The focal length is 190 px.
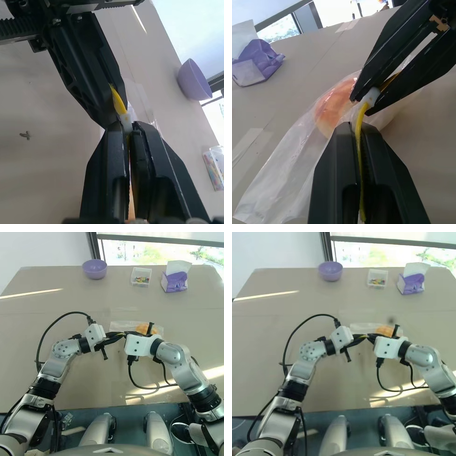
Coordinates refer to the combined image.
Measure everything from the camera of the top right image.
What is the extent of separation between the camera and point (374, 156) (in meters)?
0.067

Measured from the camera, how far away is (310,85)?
1.086ft

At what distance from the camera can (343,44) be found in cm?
44.5

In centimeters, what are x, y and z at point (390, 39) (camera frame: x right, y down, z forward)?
(2.2, -3.3, 8.6)

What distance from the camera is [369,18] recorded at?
0.547 metres

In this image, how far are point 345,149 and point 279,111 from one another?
0.250 m

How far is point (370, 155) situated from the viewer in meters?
0.067

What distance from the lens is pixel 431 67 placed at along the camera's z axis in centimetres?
9.1

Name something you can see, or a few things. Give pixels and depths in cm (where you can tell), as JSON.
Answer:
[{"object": "orange snack", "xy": [333, 104], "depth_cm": 17.4}, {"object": "clear plastic bag", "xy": [284, 182]}]

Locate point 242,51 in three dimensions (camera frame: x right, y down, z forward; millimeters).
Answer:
(-235, -142, 416)

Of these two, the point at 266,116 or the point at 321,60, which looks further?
the point at 321,60

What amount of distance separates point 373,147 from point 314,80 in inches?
11.39

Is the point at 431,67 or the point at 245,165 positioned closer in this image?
the point at 431,67

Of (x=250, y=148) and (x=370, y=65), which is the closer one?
(x=370, y=65)

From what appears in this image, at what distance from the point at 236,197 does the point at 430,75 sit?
0.690 feet

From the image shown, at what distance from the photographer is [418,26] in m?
0.087

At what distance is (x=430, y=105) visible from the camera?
0.197 m

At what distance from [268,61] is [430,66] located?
16.36 inches
